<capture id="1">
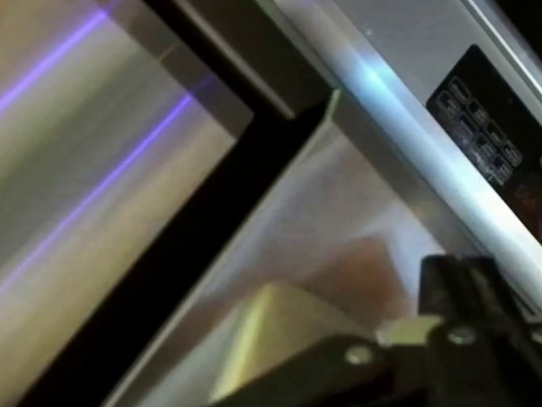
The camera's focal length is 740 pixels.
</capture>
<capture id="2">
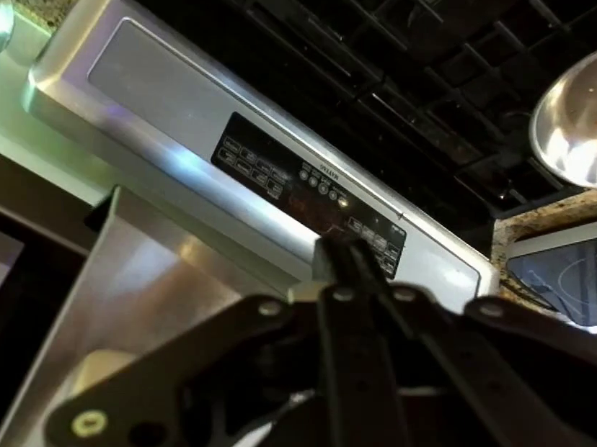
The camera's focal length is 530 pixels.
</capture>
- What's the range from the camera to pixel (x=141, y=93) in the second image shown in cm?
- 62.0 cm
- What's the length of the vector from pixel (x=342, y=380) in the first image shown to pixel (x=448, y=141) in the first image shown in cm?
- 54.7 cm
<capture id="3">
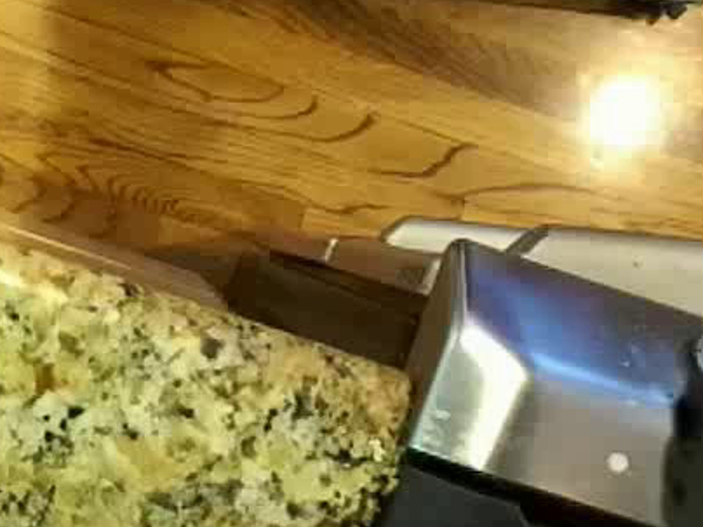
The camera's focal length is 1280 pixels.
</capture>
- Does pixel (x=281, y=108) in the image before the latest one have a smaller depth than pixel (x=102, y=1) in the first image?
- no
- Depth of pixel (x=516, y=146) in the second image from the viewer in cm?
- 85.8 cm
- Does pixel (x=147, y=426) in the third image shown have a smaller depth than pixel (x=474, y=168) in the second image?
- yes
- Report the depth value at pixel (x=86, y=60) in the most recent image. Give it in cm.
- 138.2 cm
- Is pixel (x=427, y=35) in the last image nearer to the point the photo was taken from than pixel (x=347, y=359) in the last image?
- no
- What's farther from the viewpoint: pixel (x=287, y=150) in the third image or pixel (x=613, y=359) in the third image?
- pixel (x=287, y=150) in the third image
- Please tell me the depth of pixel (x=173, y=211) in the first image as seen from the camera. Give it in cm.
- 20.4 cm
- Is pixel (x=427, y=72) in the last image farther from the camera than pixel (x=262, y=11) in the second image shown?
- yes
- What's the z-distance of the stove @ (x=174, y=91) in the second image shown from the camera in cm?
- 64.3 cm
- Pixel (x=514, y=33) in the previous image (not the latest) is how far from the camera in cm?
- 68.7 cm
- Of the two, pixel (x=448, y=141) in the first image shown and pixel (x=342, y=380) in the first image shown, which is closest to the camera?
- pixel (x=342, y=380) in the first image shown
